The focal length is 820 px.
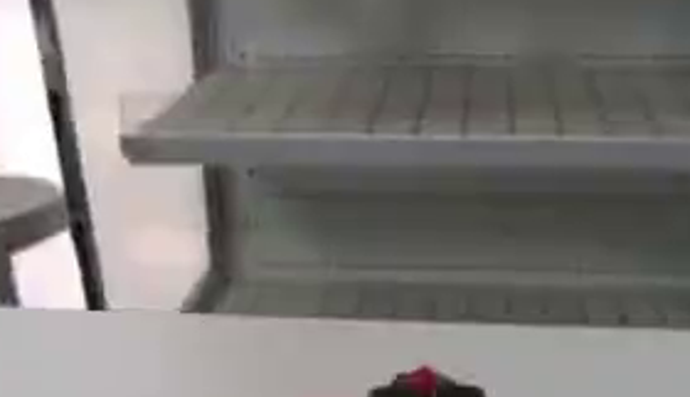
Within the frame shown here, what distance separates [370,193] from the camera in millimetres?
1351

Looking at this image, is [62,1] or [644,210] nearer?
[62,1]

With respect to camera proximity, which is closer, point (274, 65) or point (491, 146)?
point (491, 146)

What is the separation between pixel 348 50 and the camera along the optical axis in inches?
51.77

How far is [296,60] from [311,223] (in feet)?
0.90

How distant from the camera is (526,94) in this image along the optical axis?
1.08m

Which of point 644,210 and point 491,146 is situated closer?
point 491,146

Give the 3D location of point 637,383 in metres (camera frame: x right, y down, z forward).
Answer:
(0.138, 0.087, 0.373)

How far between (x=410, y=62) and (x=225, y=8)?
0.31 metres

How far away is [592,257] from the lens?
1.32 m

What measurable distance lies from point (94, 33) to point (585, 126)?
1.967ft

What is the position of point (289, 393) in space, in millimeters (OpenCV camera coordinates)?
(-26, 92, 386)

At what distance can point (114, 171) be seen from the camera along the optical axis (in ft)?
3.48

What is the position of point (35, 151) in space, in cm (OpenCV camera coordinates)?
(-63.9, -9.6, 175.2)

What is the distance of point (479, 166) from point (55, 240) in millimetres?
989

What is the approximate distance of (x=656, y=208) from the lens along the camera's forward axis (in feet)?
4.14

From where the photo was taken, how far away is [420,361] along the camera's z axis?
0.40 meters

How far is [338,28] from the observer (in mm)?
1305

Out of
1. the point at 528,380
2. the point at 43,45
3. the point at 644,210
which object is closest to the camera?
the point at 528,380

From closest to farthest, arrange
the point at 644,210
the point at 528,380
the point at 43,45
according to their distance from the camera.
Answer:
the point at 528,380 → the point at 43,45 → the point at 644,210

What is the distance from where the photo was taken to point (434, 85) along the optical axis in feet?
3.79

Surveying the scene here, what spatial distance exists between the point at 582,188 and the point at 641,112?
283mm

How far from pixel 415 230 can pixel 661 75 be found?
46.3 cm
